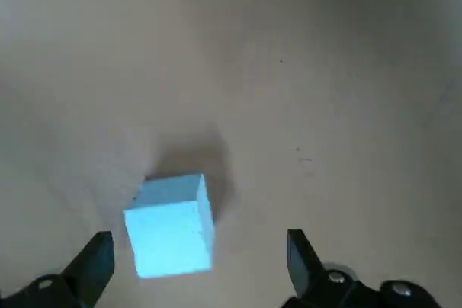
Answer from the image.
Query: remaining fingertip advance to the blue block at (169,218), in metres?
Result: 0.069
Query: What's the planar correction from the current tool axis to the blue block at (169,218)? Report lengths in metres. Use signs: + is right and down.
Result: [-0.030, 0.023]
